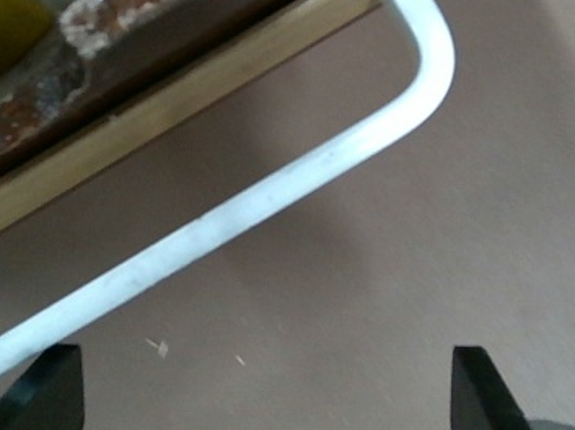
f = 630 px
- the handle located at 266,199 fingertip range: 5.7 centimeters
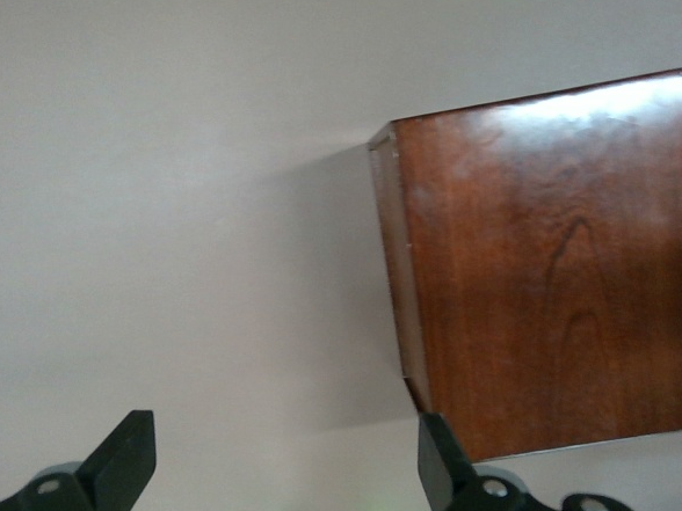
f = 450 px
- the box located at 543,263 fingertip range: 34.1 centimeters
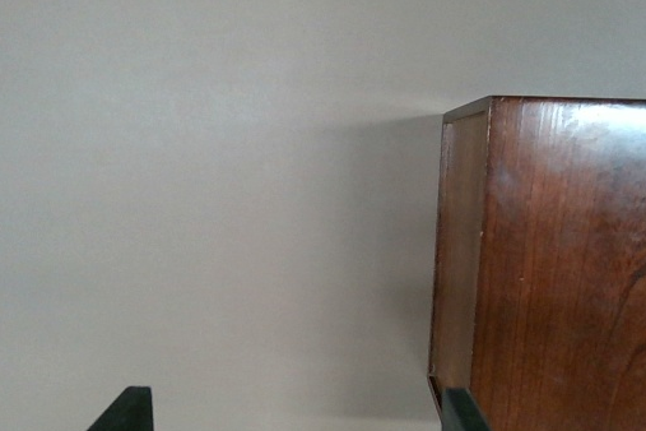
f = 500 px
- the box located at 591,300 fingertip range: 34.7 centimeters
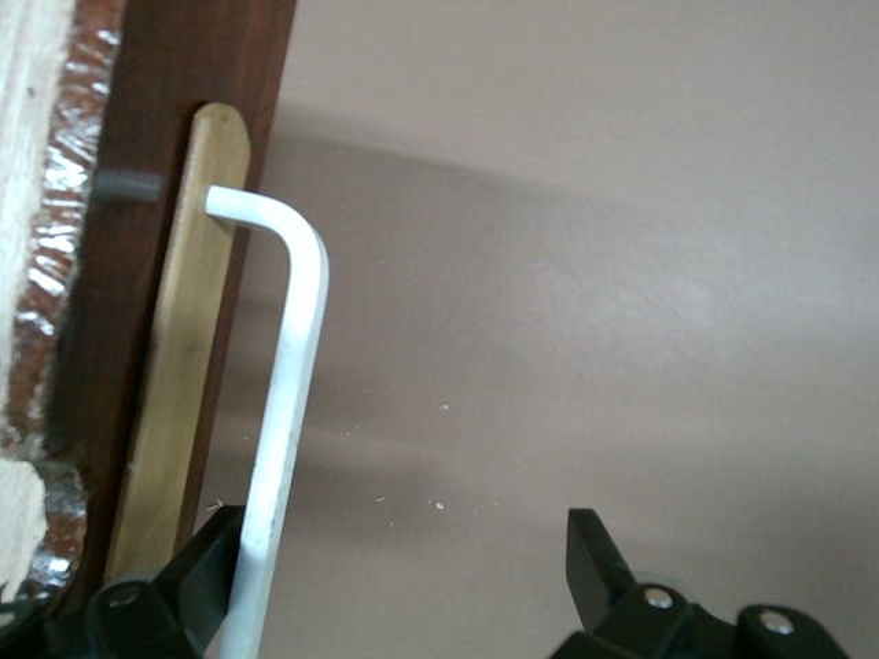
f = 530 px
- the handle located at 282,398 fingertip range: 6.6 centimeters
